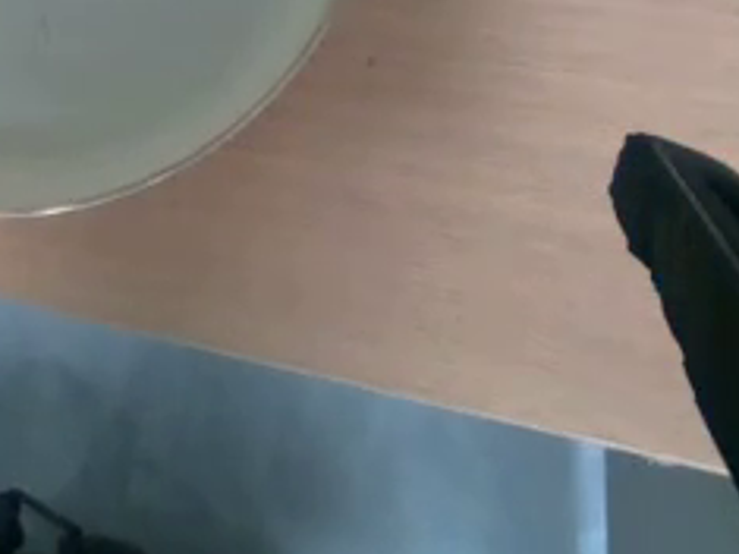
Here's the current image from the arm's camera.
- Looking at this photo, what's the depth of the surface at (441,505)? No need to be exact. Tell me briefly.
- Roughly 94 centimetres from the viewpoint.
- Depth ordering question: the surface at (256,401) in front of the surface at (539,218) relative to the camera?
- No.
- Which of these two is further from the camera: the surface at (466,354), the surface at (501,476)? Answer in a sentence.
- The surface at (501,476) is further away.
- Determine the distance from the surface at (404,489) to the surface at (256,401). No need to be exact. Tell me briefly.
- Roughly 15 centimetres in a straight line.
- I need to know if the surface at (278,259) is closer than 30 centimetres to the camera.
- Yes.
